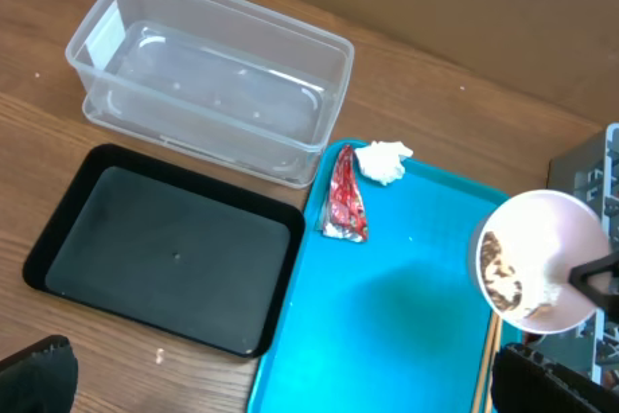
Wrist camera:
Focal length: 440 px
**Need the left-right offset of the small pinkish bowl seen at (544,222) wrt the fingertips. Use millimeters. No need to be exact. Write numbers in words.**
Right by two hundred fifty millimetres.

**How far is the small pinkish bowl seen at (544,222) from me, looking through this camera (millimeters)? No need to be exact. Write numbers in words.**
Four hundred twenty-one millimetres.

